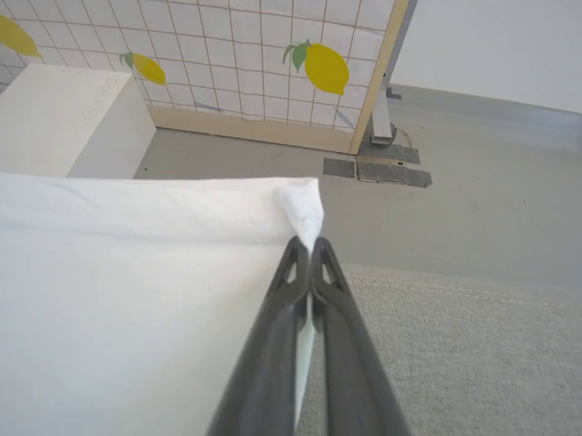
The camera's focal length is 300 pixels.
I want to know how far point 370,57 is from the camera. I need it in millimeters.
About 493 mm.
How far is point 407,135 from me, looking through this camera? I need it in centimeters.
Approximately 73.8 cm.
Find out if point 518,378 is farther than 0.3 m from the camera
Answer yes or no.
no
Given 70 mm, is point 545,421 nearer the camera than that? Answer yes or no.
no
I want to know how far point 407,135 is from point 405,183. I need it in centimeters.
roughly 15.3 cm
